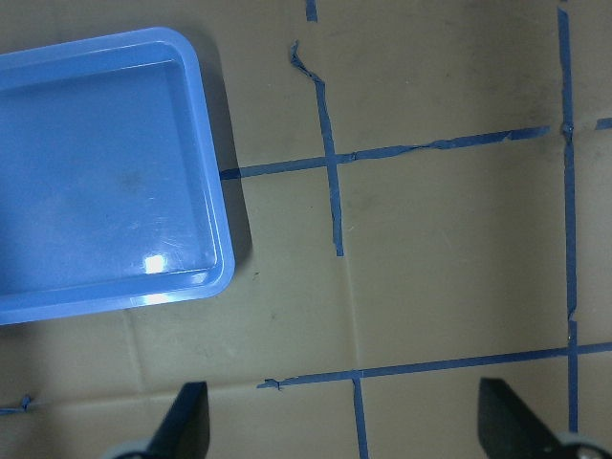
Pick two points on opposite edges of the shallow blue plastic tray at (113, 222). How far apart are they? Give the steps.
Actual size ≈ 26.4 cm
Edges: (82, 40), (119, 308)
Apparent size = sqrt((119 - 82)^2 + (308 - 40)^2) = 271 px
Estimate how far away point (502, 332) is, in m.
0.485
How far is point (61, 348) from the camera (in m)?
0.509
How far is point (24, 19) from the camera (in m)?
0.443
